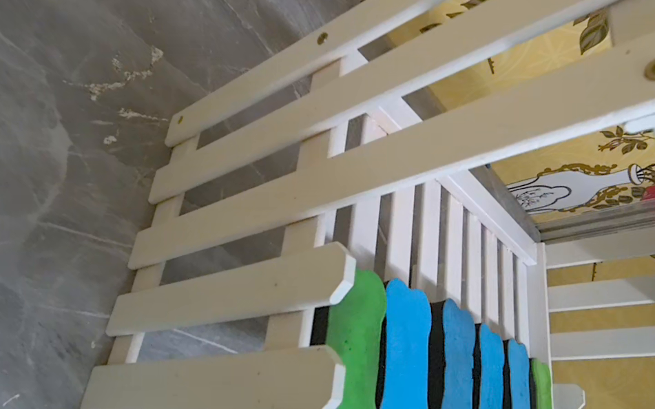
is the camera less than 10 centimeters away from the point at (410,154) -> no
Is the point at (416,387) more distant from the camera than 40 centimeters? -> no
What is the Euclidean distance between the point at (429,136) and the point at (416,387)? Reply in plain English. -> I'd say 11.5 centimeters.
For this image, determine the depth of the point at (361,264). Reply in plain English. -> It's roughly 22.6 centimeters from the lens.
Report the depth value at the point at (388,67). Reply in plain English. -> Approximately 18.4 centimeters.
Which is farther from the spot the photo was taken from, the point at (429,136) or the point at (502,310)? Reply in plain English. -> The point at (502,310) is the farther one.
